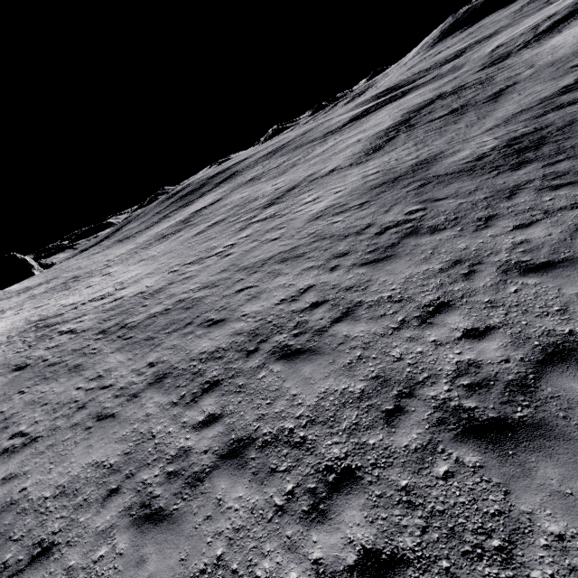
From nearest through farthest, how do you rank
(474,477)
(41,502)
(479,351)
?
(474,477)
(479,351)
(41,502)

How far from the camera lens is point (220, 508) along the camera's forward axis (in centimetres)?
483

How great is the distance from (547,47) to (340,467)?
37.0 m

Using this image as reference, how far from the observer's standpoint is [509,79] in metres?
21.2

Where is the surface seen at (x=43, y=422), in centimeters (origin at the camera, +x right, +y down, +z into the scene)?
(-760, 413, 895)

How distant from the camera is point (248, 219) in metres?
22.4

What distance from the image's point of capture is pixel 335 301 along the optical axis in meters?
8.33

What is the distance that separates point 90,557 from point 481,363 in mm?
7557

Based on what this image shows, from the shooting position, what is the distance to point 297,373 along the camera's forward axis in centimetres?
661

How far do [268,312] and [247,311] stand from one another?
1.02 meters

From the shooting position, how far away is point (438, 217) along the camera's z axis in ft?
32.1

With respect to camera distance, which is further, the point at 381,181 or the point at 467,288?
the point at 381,181

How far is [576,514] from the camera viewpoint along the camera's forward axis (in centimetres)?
322

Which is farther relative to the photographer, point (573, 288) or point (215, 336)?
point (215, 336)

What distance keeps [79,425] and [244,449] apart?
5737 millimetres

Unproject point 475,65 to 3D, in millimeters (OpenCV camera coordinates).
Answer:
(22324, -26756, 34594)

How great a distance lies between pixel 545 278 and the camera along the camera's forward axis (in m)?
5.95

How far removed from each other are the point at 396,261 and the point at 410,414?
16.4ft

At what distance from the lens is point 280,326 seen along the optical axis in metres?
8.40

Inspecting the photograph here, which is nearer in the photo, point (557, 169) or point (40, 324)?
point (557, 169)

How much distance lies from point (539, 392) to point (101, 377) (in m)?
11.8

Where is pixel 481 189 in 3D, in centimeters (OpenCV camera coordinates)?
(678, -351, 1016)

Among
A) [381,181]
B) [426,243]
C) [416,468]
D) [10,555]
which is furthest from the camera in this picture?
[381,181]
